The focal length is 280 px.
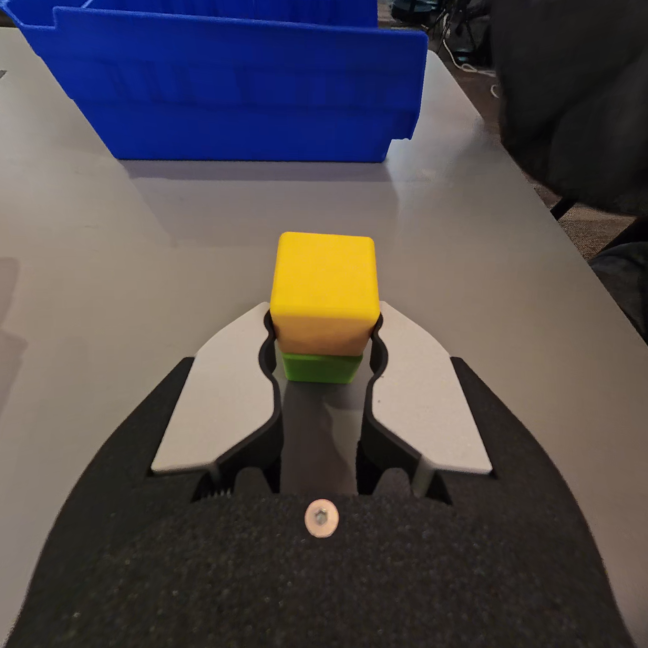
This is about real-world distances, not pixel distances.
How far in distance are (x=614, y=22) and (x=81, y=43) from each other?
38.4cm

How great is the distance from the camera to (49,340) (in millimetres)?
176

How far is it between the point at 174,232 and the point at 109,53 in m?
0.121

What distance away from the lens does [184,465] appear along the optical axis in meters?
0.061

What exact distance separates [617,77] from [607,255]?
25.7cm

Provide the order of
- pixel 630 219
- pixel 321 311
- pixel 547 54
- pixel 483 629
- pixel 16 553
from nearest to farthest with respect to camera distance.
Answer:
pixel 483 629
pixel 321 311
pixel 16 553
pixel 547 54
pixel 630 219

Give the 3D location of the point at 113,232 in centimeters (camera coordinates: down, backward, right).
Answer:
(-7.4, -22.3, -16.9)

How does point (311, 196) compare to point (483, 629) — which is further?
point (311, 196)

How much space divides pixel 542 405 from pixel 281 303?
18.1 centimetres

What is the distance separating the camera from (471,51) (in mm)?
2287

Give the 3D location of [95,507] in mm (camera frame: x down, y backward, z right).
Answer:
(36, -54, -44)

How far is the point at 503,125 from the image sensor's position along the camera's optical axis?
1.077 feet

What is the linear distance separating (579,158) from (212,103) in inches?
13.95

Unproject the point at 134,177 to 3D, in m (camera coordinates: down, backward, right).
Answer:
(-0.135, -0.257, -0.174)

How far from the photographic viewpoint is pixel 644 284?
12.71 inches

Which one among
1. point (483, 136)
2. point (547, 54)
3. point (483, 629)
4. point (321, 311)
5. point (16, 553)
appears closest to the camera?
point (483, 629)

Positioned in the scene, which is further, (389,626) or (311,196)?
(311,196)

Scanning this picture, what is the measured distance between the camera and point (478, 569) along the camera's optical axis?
0.141 feet

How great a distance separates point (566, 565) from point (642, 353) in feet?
0.798

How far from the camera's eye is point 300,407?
0.166 meters

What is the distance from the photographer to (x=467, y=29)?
2.351 metres

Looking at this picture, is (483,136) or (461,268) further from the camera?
(483,136)

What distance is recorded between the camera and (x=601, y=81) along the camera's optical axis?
236mm
